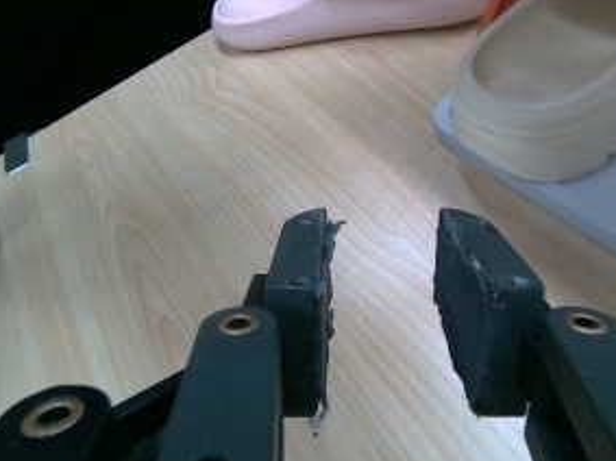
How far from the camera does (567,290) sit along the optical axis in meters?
0.210

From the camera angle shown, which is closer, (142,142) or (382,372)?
(382,372)

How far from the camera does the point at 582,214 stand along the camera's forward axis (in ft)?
0.717

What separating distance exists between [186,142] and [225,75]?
0.077 metres

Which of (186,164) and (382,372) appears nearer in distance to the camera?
(382,372)

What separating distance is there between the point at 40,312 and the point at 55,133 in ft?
0.616

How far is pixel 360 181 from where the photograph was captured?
0.288 m

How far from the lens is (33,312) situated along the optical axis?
1.011 ft

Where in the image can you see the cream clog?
[604,83]

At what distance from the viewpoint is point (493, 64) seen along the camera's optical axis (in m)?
0.238

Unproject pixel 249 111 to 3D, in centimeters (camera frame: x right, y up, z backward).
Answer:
(-4.4, 9.0, -36.1)

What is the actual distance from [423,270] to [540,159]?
7.9 centimetres

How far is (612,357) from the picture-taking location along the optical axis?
0.191 ft

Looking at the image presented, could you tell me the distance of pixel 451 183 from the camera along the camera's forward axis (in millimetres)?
265

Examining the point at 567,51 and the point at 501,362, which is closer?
the point at 501,362

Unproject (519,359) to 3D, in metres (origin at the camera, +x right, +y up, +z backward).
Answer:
(0.033, -0.021, -0.073)

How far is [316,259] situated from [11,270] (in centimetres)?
32.5

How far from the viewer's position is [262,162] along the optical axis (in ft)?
1.065
